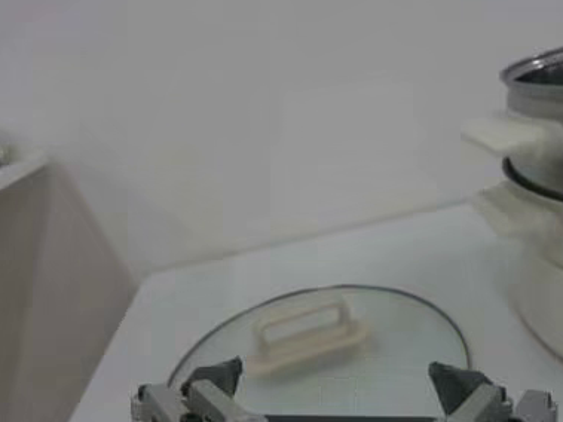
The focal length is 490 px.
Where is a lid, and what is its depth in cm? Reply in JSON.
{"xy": [336, 345], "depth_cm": 43.6}
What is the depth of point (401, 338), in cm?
46.7
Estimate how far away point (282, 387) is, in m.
0.436
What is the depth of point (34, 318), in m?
0.745
